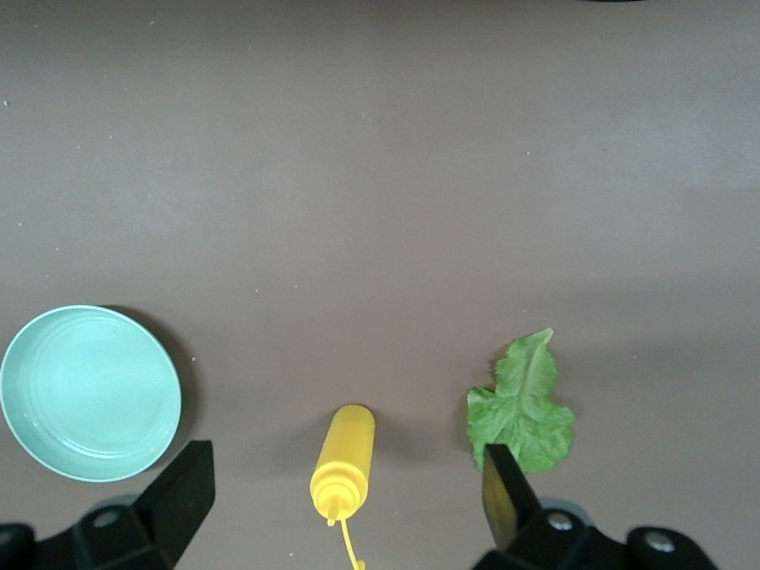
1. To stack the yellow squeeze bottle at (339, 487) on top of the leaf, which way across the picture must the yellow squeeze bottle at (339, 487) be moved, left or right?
right
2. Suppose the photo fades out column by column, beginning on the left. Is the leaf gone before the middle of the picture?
no
